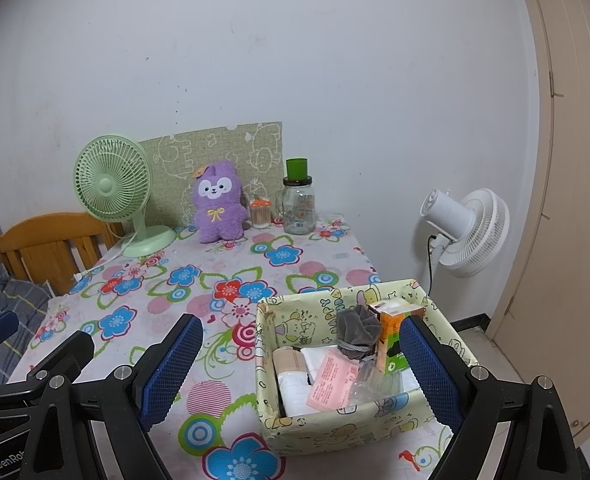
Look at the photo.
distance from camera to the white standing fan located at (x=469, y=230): 631 millimeters
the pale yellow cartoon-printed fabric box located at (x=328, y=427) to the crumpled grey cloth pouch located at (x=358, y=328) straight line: 124 millimeters
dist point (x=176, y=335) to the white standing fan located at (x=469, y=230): 767 millimeters
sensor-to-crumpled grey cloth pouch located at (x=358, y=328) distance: 263 millimeters
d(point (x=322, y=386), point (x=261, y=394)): 71 millimeters
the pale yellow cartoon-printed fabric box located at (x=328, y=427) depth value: 155 millimeters
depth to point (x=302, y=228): 656 millimeters
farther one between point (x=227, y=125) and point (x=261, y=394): Point (x=227, y=125)
